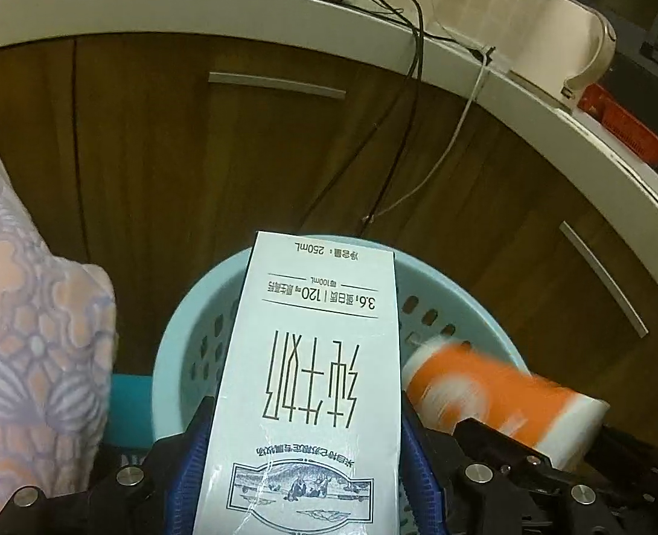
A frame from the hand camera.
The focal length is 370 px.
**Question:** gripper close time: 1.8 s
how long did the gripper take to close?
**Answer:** 1.8 s

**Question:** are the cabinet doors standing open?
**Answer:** No, they're closed

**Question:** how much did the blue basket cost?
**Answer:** I can't tell the price from the photo.

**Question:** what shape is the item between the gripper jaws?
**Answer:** Rectangular box

**Question:** How far does the white milk carton at 319,346 lie from the point of view of this shot, in centimeters? No need to be exact. Just the number.
**Answer:** 11

**Question:** Tell me if the light blue perforated basket at 198,304 is beyond 10 cm from the camera. Reply YES or NO.
**Answer:** YES

